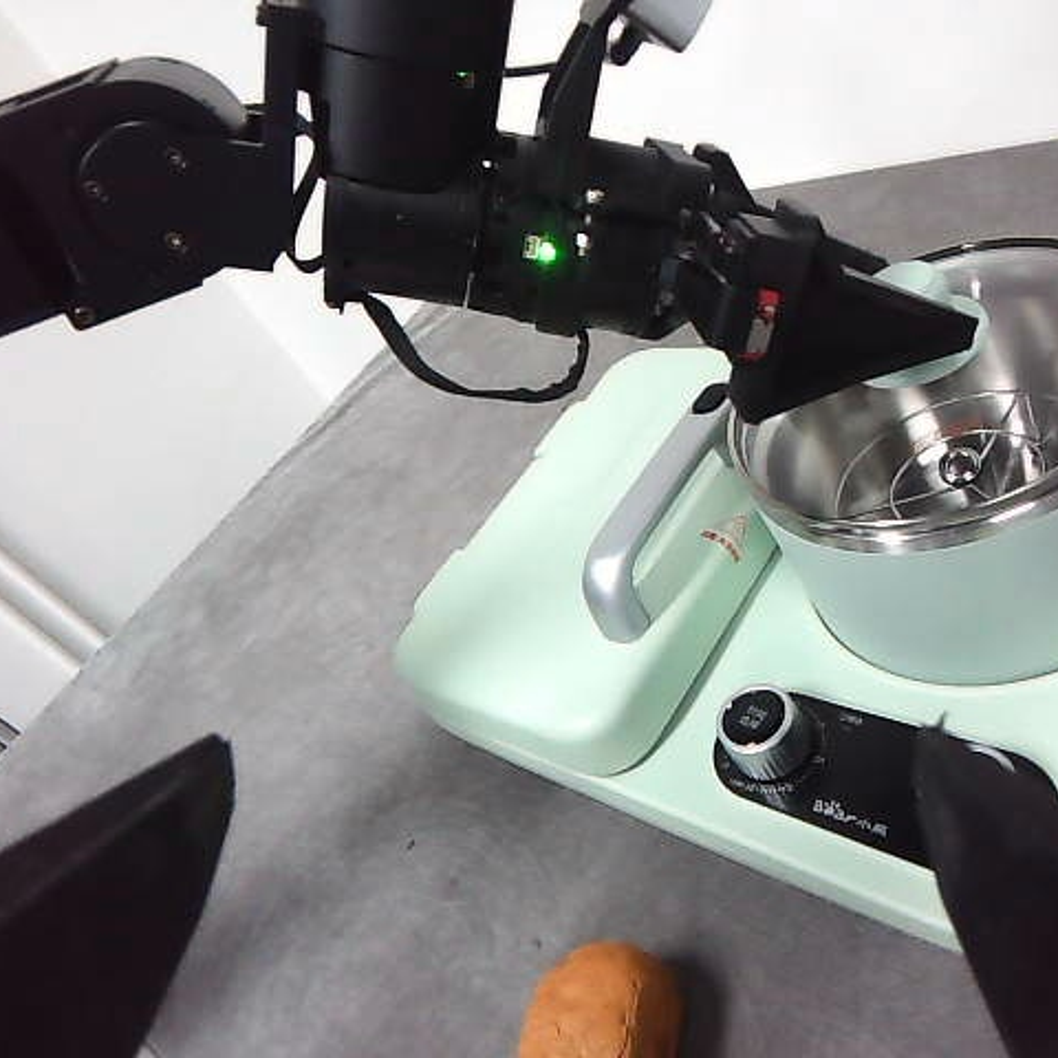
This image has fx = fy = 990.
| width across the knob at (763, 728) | 3.4 cm. |
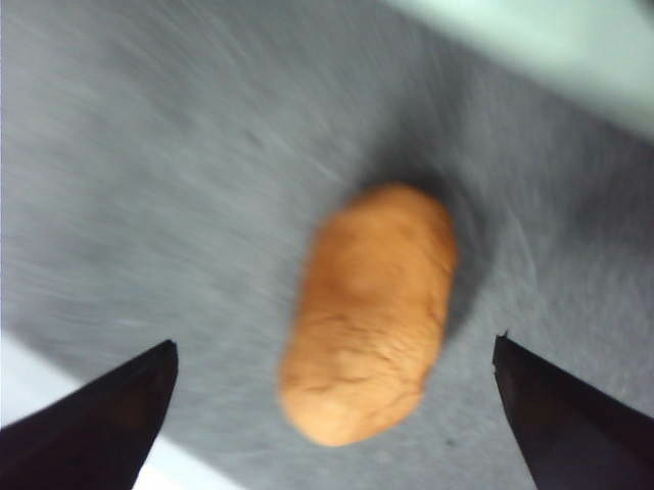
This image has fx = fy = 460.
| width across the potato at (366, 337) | 4.5 cm. |
